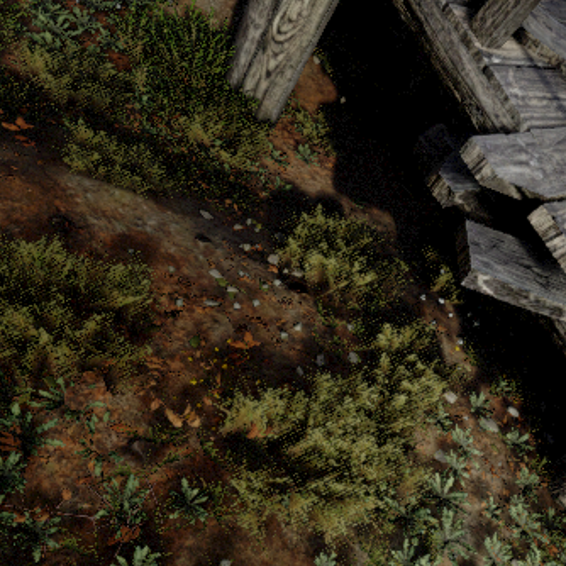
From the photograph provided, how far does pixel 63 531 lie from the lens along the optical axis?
2.46 meters

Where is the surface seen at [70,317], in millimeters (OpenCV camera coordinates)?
(-1154, 219, 3193)

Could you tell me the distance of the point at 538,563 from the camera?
10.8 feet

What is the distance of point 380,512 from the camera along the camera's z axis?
2.91 metres

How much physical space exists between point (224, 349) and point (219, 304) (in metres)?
0.33

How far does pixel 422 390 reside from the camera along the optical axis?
3.84 m

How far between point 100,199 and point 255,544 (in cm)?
248

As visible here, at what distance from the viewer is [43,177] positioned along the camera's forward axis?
3.89 meters

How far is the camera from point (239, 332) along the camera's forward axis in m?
3.58

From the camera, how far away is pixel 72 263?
10.4 ft

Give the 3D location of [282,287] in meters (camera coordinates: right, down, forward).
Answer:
(0.01, 0.05, 4.18)

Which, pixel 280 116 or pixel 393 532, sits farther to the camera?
pixel 280 116

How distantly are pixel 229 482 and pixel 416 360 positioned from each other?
197cm

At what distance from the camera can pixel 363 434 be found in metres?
3.16

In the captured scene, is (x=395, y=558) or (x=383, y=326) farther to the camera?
(x=383, y=326)

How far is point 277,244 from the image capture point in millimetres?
4583

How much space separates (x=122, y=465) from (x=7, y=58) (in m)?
3.93

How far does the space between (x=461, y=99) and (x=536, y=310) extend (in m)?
1.56

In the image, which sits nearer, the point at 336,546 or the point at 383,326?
the point at 336,546

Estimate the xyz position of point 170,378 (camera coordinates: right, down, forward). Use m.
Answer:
(-0.63, 0.56, 3.17)

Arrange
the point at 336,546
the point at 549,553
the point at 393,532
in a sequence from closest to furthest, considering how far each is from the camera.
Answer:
1. the point at 336,546
2. the point at 393,532
3. the point at 549,553

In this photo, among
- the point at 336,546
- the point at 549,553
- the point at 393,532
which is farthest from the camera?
the point at 549,553

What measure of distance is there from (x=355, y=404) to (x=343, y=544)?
905 mm
